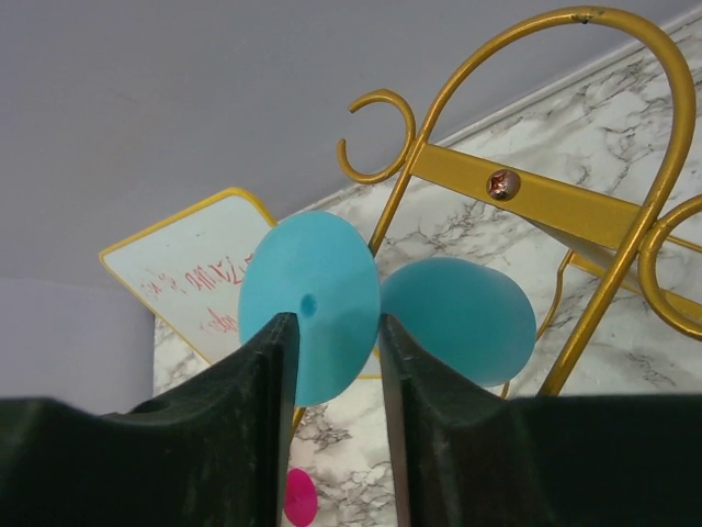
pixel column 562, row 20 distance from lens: 121 mm
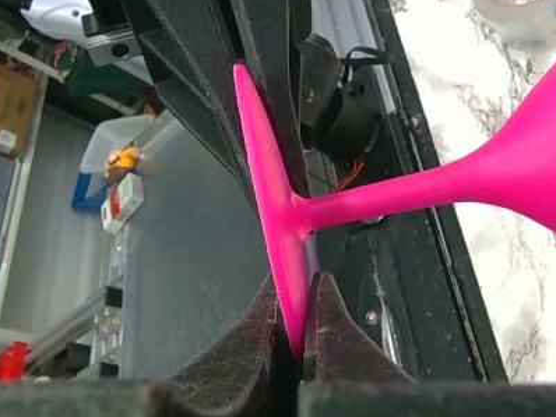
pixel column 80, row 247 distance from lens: 2760 mm
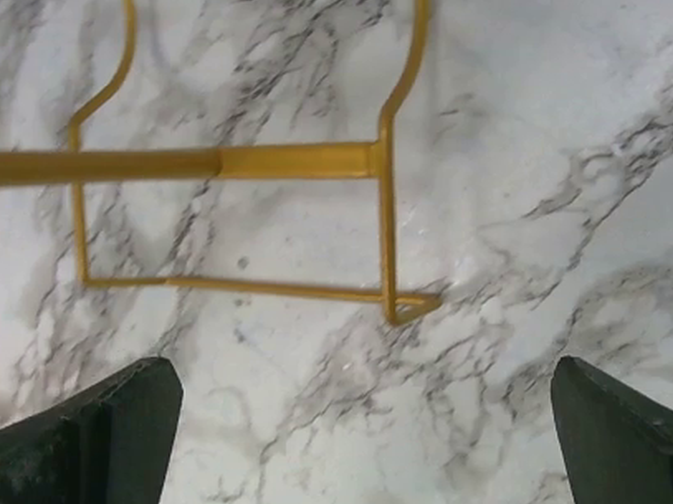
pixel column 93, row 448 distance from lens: 108 mm
